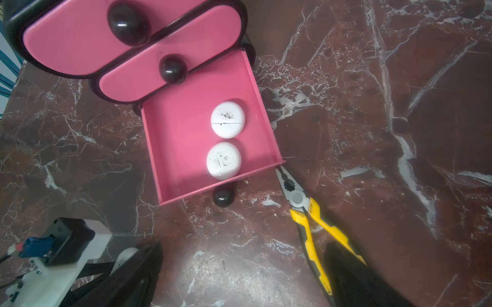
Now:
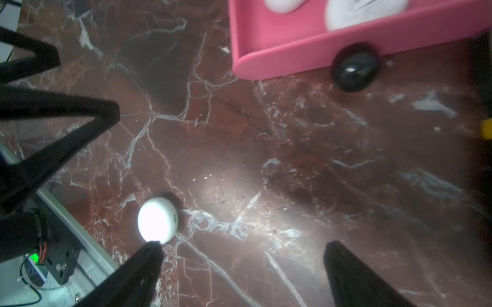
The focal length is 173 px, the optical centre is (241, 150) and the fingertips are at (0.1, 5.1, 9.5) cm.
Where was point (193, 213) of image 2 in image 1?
out of view
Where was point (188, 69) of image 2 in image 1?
[135, 197]
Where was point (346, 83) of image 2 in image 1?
[220, 205]
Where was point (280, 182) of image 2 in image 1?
[205, 267]
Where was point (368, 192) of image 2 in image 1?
[254, 260]
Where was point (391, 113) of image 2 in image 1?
[253, 210]
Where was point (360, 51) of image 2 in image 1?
[221, 190]
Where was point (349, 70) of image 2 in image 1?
[220, 199]
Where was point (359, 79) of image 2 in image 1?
[226, 201]
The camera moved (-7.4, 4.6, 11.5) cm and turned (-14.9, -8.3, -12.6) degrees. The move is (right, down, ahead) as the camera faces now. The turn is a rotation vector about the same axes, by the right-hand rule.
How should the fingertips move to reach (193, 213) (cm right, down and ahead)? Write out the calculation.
Match in image 1: out of view, so can't triangulate
Depth ≈ 19.8 cm
Right of the camera ≈ -5.5 cm
Down from the camera ≈ 6.7 cm
Offset = (right, down, depth) - fingertips = (-5.5, 6.7, 19.8) - (0.1, 5.1, 9.5) = (-5.6, 1.6, 10.3) cm
Between the fingers? no
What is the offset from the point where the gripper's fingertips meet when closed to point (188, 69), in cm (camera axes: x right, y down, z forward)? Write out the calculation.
Match in image 1: (135, 197)
Lens distortion: small, but non-square pixels can throw off triangulation
Depth ≈ 20.1 cm
Right of the camera ≈ -6.2 cm
Down from the camera ≈ -8.8 cm
Offset = (right, down, depth) - fingertips = (-6.2, -8.8, 20.1) - (0.1, 5.1, 9.5) = (-6.3, -13.9, 10.6) cm
Between the fingers? no
